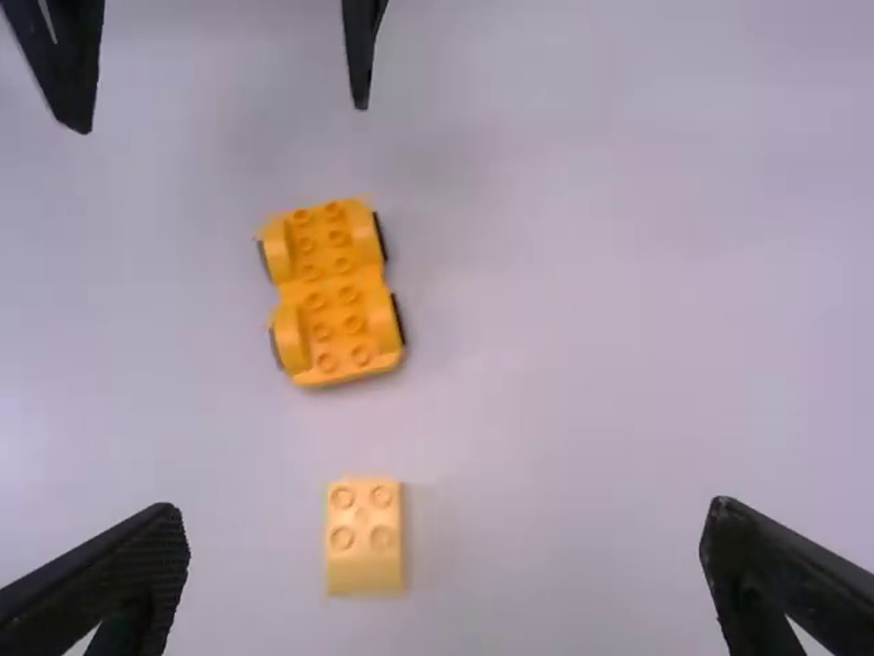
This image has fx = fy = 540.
Question: depth of the block
A: 22.0cm
B: 47.7cm
C: 10.2cm
D: 103.2cm
Answer: A

Question: How much does the block measure along its longest side?
A: 9.5cm
B: 4.6cm
Answer: B

Question: check: width of the block < 2cm?
A: Yes
B: No
Answer: B

